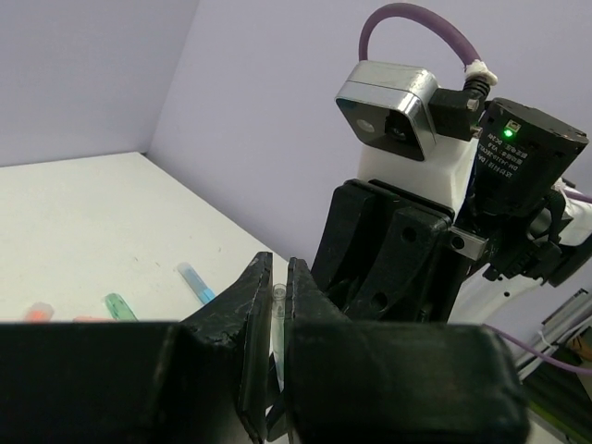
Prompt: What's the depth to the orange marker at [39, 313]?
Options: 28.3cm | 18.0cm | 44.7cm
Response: 44.7cm

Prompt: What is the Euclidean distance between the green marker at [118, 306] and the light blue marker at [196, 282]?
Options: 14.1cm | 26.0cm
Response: 14.1cm

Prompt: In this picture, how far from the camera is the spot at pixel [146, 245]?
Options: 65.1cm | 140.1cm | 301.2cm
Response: 65.1cm

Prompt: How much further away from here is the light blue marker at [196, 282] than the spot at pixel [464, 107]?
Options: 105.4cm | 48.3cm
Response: 48.3cm

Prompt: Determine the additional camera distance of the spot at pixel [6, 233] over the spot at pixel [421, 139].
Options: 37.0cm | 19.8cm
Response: 37.0cm

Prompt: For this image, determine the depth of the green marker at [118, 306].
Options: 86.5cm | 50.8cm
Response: 50.8cm

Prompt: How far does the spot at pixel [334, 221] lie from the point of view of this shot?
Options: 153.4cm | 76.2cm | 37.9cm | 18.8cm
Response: 18.8cm

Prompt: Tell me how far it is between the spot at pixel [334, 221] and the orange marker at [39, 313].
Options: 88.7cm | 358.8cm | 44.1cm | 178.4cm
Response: 44.1cm

